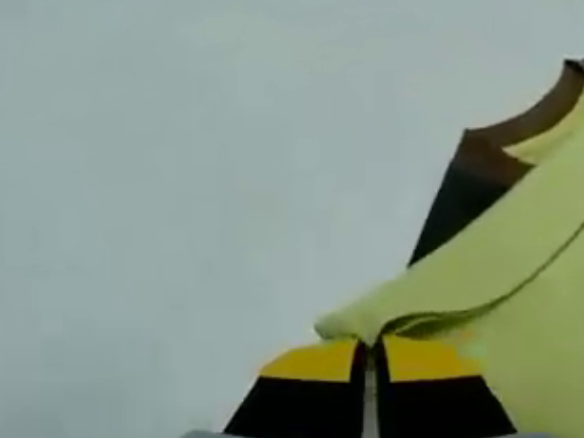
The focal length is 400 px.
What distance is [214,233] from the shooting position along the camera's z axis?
0.608 ft

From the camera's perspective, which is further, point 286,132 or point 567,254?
point 286,132

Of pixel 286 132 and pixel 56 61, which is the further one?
pixel 56 61

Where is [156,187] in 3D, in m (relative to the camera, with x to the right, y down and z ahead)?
(-0.071, -0.014, 0.203)

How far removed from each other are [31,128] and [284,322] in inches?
8.99

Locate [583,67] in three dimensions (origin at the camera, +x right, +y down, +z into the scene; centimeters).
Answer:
(19.4, -9.8, 20.6)

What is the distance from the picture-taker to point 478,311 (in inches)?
5.44

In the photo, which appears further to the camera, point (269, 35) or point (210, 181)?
point (269, 35)

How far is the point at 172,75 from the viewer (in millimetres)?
250

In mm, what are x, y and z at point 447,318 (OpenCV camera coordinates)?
(56, 39, 140)

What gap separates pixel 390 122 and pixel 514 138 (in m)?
0.068

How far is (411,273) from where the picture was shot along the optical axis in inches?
5.78

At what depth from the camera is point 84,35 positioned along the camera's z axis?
300mm

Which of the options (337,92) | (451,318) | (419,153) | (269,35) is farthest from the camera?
(269,35)

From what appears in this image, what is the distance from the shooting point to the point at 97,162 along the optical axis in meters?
0.217

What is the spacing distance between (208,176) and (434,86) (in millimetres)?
139

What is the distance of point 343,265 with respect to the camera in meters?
0.169

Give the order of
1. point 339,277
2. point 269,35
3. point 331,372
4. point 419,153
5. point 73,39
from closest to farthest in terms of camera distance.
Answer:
point 331,372 < point 339,277 < point 419,153 < point 269,35 < point 73,39

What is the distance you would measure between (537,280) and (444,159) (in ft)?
0.259

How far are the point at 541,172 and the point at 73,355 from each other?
235 mm

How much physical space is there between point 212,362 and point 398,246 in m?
0.093

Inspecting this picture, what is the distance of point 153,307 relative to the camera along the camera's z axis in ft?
0.556

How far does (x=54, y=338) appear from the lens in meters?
0.166
